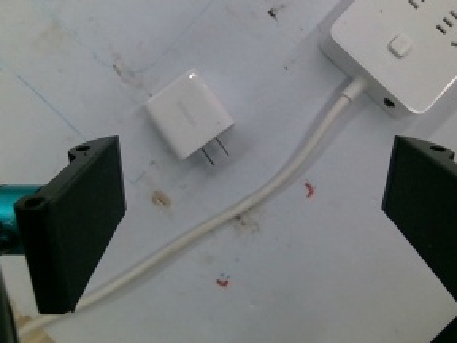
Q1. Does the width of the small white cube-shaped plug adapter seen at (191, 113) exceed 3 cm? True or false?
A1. True.

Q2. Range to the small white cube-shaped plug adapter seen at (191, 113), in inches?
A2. Approx. 9.6 in.

